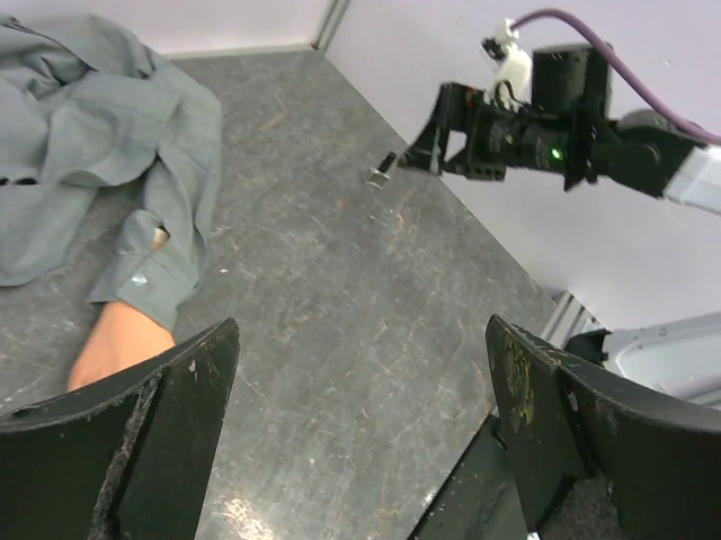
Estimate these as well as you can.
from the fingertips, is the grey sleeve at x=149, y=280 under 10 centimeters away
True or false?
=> false
